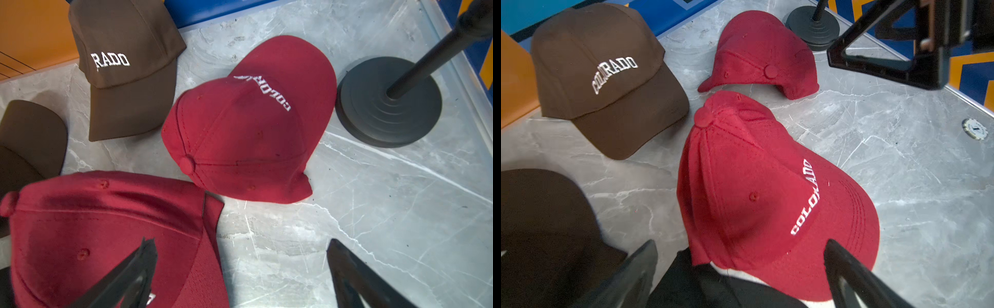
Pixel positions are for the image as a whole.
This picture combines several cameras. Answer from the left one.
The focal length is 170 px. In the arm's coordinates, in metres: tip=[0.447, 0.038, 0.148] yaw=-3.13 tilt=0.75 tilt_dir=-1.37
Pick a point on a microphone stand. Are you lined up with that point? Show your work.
Microphone stand: pixel (386, 104)
Going straight down, the gripper lands at: (259, 222)
Gap right in the image ≈ 0.158 m
Gap up in the image ≈ 0.130 m
Image right, in the arm's axes = (cos(yaw), sin(yaw)) = (cos(-3.13), sin(-3.13)) = (-1.000, -0.012)
Image up, in the arm's axes = (-sin(yaw), cos(yaw)) = (0.012, -1.000)
Move = gap right * image right + gap up * image up = 0.158 * (-1.000, -0.012) + 0.130 * (0.012, -1.000) = (-0.156, -0.132) m
Target = tip + move = (0.447, 0.038) + (-0.156, -0.132) = (0.291, -0.094) m
Distance to move = sqrt((-0.156)^2 + (-0.132)^2) = 0.204 m
Lined up (within 0.02 m)? 0.204 >= 0.02, so no
